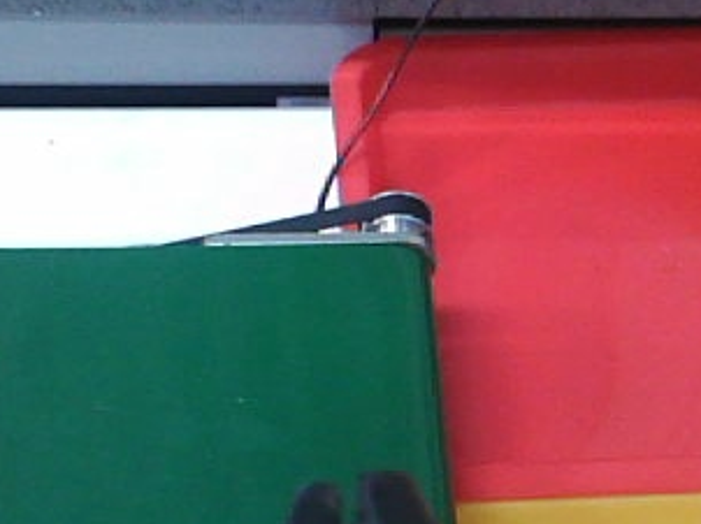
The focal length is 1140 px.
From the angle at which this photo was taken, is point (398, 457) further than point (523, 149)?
No

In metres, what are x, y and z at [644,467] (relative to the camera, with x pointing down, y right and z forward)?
(0.067, 0.096, 0.374)

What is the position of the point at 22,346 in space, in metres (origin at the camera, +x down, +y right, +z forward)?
(0.027, -0.103, 0.359)

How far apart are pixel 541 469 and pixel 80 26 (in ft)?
0.986

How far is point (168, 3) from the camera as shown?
19.92 inches

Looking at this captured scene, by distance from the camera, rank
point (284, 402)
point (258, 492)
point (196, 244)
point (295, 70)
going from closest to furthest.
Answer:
point (258, 492)
point (284, 402)
point (196, 244)
point (295, 70)

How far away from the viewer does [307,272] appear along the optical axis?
383mm

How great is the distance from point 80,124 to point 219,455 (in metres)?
0.262

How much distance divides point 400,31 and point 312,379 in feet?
0.765

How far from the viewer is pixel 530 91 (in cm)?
54.5

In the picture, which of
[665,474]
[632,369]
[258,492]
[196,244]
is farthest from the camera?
[632,369]

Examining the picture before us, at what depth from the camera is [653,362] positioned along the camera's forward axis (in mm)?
442

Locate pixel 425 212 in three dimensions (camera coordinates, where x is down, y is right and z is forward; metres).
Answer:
(-0.018, 0.027, 0.406)

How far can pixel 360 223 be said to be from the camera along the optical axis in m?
0.406

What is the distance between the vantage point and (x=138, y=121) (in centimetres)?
54.8

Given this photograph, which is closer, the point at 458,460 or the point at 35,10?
the point at 458,460

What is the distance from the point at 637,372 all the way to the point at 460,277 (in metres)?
0.081

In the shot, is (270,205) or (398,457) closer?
(398,457)

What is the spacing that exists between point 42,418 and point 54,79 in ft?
0.849

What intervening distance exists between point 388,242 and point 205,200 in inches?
5.59

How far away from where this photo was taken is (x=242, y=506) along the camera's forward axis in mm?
321

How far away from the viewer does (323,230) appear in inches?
16.07

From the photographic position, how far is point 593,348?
1.466ft
